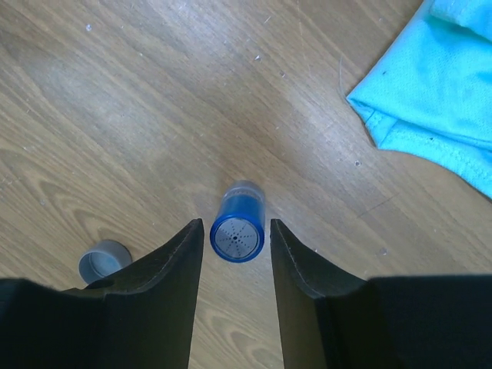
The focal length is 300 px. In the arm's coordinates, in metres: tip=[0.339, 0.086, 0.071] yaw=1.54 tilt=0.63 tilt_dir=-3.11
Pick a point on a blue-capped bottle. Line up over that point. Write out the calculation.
Blue-capped bottle: pixel (238, 231)
Where the gripper would land: (235, 226)
Gap right in the image ≈ 0.002 m
Gap up in the image ≈ -0.002 m
Image right, in the arm's axes = (cos(yaw), sin(yaw)) = (cos(1.54), sin(1.54)) = (0.031, 1.000)
Image up, in the arm's axes = (-sin(yaw), cos(yaw)) = (-1.000, 0.031)
Move = gap right × image right + gap up × image up = 0.002 × (0.031, 1.000) + (-0.002) × (-1.000, 0.031) = (0.002, 0.002) m
Goal = tip + move = (0.339, 0.086) + (0.002, 0.002) = (0.341, 0.088) m
Length of the move = √(0.002² + 0.002²) = 0.003 m
Lined up before the move (within 0.02 m)? 0.003 < 0.02, so yes
